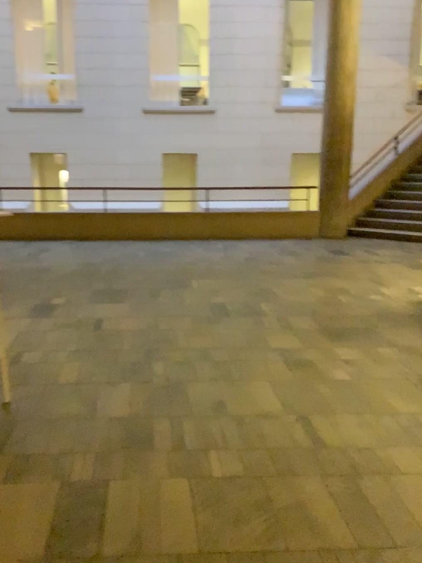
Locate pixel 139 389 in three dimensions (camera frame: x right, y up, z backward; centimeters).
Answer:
(-47, -70, -429)

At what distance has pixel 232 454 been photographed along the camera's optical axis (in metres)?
3.43

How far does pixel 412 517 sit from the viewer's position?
113 inches

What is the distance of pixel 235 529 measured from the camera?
2750 millimetres

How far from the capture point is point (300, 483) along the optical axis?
3147mm

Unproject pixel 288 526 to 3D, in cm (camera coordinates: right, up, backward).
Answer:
(32, -103, -278)

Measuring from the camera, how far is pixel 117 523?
277cm

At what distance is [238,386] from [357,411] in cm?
79

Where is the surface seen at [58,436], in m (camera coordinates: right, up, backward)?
(-0.83, -0.85, -3.58)

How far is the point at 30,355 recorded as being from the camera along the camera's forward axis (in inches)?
193

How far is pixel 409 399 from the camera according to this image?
14.0ft

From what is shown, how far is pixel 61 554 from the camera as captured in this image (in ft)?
8.31

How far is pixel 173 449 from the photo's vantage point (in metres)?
3.48
